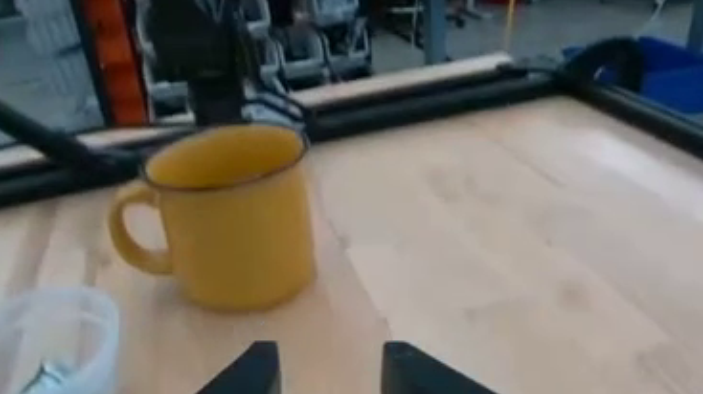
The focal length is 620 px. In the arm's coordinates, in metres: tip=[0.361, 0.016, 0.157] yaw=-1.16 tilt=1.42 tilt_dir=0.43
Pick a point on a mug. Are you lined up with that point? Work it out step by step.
Mug: at (246, 264)
Going straight down, the gripper lands: below the image
Error right in the image: about -0.044 m
Error up in the image: about 0.252 m
Image right, in the arm's axes = (cos(yaw), sin(yaw)) = (cos(-1.16), sin(-1.16)) = (0.399, -0.917)
Image up, in the arm's axes = (-sin(yaw), cos(yaw)) = (0.917, 0.399)
Move = error right * image right + error up * image up = -0.044 * (0.399, -0.917) + 0.252 * (0.917, 0.399) = (0.214, 0.141) m
Target = tip + move = (0.361, 0.016) + (0.214, 0.141) = (0.575, 0.157) m
Distance to move = sqrt(0.214^2 + 0.141^2) = 0.256 m
Lined up (within 0.02 m)? 0.256 >= 0.02, so no
